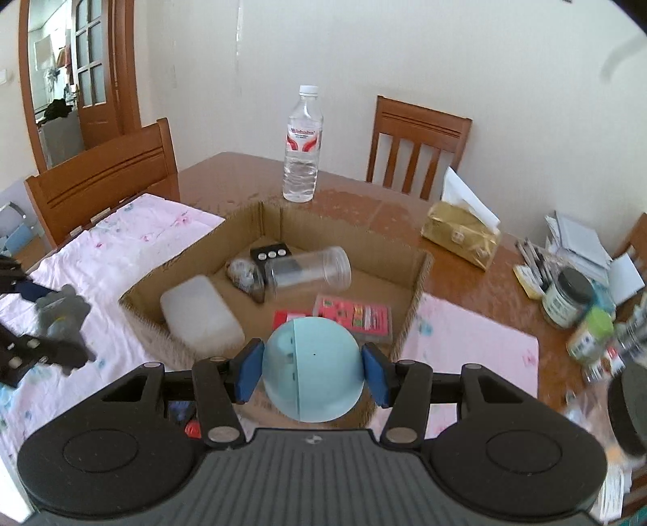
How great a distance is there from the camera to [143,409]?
0.061 metres

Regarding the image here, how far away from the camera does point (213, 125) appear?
1473mm

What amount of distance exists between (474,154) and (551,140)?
0.353m

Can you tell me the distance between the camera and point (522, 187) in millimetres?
983

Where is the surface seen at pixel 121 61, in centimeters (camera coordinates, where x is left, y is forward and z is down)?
(125.0, 128.0, -141.0)

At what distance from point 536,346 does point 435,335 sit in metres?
0.165

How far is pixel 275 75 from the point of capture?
1.160 m

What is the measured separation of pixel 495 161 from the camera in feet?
3.236

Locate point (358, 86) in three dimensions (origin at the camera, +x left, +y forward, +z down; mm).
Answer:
(-187, 1055, -786)

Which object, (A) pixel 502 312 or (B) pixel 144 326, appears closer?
(B) pixel 144 326

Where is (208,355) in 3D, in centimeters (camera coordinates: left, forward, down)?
(9.8, 26.2, 7.2)

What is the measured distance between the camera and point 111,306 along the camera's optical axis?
332 mm

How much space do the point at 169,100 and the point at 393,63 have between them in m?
1.357

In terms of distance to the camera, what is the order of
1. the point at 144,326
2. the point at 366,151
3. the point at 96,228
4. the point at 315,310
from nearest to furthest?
the point at 144,326 < the point at 315,310 < the point at 96,228 < the point at 366,151

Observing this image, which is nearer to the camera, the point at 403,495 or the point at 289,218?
the point at 403,495

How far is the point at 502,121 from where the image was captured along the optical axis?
2.869ft

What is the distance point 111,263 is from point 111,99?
6.338ft

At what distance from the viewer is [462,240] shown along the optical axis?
0.446 meters

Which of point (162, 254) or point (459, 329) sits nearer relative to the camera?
point (459, 329)

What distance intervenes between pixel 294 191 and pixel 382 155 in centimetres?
77.1

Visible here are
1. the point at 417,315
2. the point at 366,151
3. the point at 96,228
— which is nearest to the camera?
the point at 417,315

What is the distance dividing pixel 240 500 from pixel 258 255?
0.369 metres

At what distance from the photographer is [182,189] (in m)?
0.588
